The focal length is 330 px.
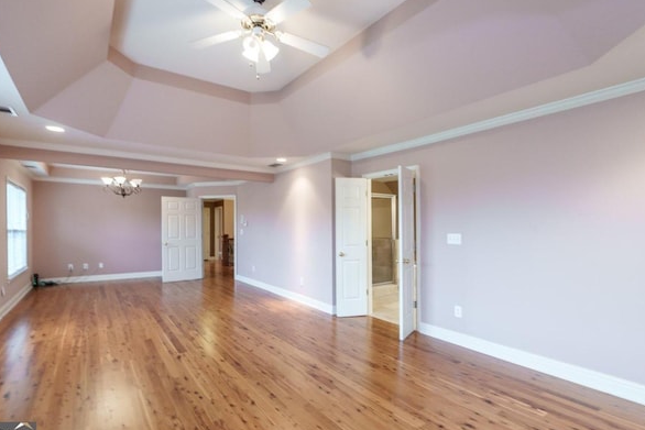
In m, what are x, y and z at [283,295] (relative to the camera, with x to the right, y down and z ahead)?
(-0.75, 1.54, 6.28)

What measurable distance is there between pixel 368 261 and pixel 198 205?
5.06m

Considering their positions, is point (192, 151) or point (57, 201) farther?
point (57, 201)

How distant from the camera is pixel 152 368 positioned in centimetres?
318

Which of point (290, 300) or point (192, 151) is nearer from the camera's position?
point (192, 151)

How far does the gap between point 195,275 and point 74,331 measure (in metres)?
3.89

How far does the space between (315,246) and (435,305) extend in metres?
2.15

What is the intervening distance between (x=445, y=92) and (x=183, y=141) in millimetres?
3390

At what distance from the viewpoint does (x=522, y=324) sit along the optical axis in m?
3.32

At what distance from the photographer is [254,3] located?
2515mm

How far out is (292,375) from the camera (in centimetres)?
309

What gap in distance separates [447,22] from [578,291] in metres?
2.58

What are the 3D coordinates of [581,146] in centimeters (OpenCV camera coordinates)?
(230, -61, 293)

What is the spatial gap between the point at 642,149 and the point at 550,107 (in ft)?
2.52

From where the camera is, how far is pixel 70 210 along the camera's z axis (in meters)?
7.56

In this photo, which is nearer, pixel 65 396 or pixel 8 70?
pixel 8 70

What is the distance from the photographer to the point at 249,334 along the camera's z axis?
418cm

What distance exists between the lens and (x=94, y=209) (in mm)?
7830

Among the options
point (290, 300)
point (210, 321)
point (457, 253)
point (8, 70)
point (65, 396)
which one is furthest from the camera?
point (290, 300)

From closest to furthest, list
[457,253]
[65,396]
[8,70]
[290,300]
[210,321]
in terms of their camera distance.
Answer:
[8,70], [65,396], [457,253], [210,321], [290,300]

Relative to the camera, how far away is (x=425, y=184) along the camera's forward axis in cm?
421

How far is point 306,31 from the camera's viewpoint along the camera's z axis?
2903mm

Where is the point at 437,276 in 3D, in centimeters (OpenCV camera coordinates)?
(142, 76, 408)
